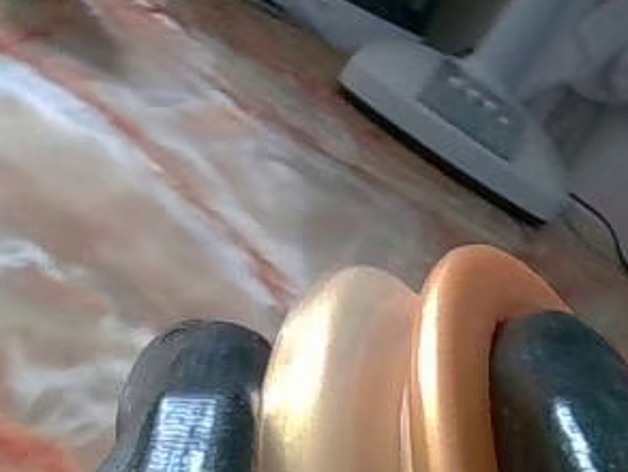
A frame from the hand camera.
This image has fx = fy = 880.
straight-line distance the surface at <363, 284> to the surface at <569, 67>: 956mm
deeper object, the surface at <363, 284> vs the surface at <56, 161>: The surface at <56, 161>
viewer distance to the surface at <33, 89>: 439mm
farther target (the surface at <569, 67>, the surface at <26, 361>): The surface at <569, 67>
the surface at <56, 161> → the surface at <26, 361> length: 137mm
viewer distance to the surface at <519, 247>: 696mm
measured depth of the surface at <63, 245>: 342mm
